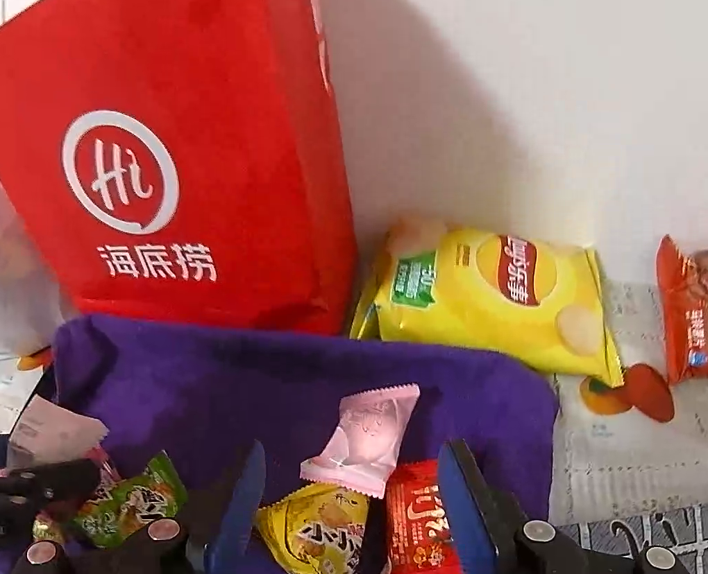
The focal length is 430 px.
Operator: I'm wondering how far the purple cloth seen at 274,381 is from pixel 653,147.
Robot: 33.0 centimeters
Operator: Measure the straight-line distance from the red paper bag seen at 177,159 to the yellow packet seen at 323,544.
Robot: 19.3 centimeters
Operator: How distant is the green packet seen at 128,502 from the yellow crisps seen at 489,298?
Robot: 24.9 centimeters
